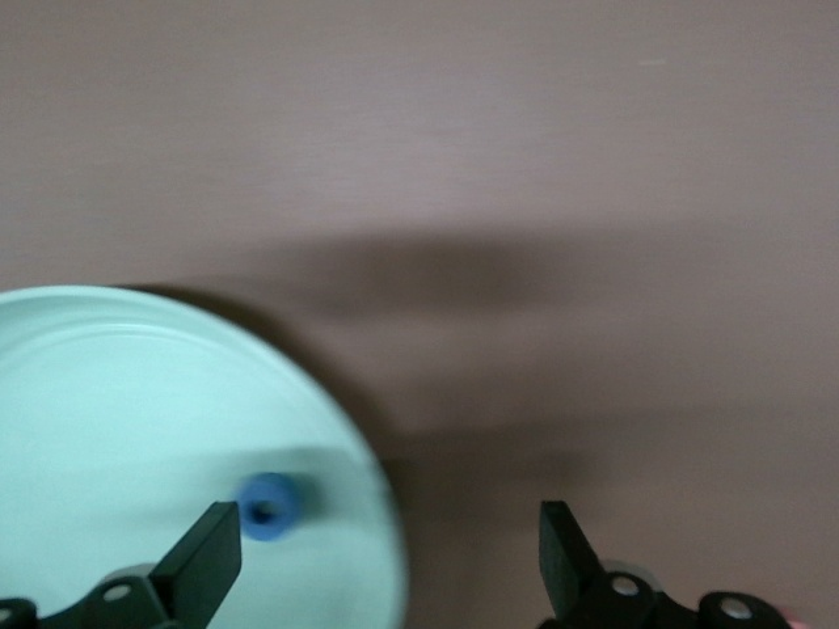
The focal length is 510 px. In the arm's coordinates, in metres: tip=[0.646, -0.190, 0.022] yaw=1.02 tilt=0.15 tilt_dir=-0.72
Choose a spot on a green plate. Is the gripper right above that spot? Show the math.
Green plate: pixel (144, 406)
Where the gripper would land: (398, 464)
Offset right in the image ≈ -0.092 m
Offset up in the image ≈ 0.027 m
Image right, in the arm's axes = (cos(yaw), sin(yaw)) = (cos(1.02), sin(1.02)) = (0.523, 0.852)
Image up, in the arm's axes = (-sin(yaw), cos(yaw)) = (-0.852, 0.523)
Move = offset right × image right + offset up × image up = -0.092 × (0.523, 0.852) + 0.027 × (-0.852, 0.523) = (-0.071, -0.064) m
New position = tip + move = (0.646, -0.190) + (-0.071, -0.064) = (0.575, -0.254) m
Distance to move = √((-0.071)² + (-0.064)²) = 0.096 m
Lined up (within 0.02 m)? 0.096 ≥ 0.02, so no
